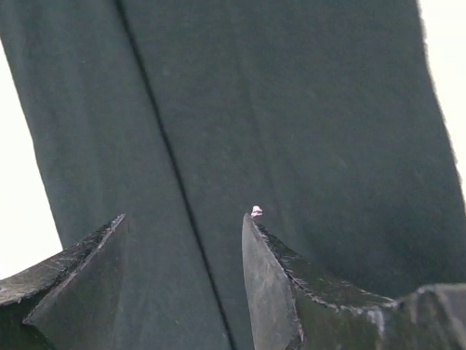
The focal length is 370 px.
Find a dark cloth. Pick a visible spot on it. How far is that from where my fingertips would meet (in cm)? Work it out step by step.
Where the fingertips would meet: pixel (184, 225), depth ~ 14.9 cm
Dark cloth: pixel (196, 90), depth ~ 25.2 cm
Forward = object depth - fingertip depth = 25.2 - 14.9 = 10.3 cm
Right of the fingertips ~ 0.5 cm
Down from the fingertips ~ -8.0 cm
Total distance = sqrt(forward**2 + right**2 + down**2) = sqrt(10.3**2 + 0.5**2 + (-8.0)**2) = 13.1 cm
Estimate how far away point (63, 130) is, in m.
0.30
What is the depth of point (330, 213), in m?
0.23
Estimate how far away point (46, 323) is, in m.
0.07
